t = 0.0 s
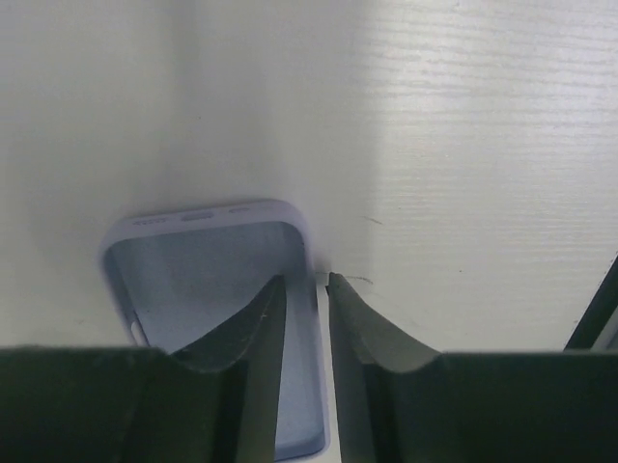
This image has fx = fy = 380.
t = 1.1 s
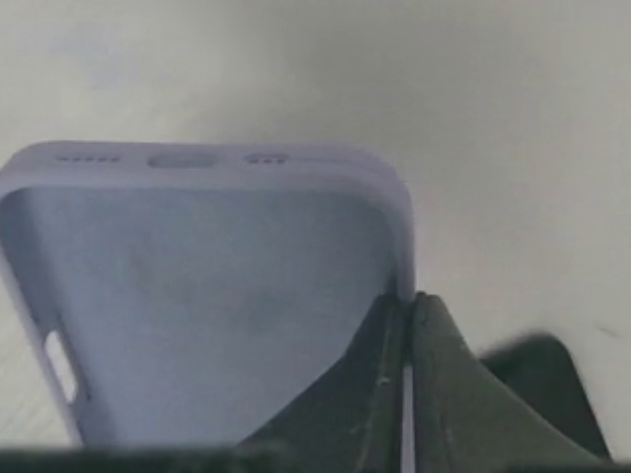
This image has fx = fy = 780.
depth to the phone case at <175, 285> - 15.9 cm.
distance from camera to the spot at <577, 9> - 28.0 cm.
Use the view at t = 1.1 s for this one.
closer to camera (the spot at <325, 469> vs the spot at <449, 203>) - The spot at <325, 469>.
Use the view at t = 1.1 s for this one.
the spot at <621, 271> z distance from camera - 29.3 cm.
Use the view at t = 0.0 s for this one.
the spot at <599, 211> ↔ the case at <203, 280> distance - 15.7 cm.
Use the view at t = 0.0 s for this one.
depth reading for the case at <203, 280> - 14.3 cm.
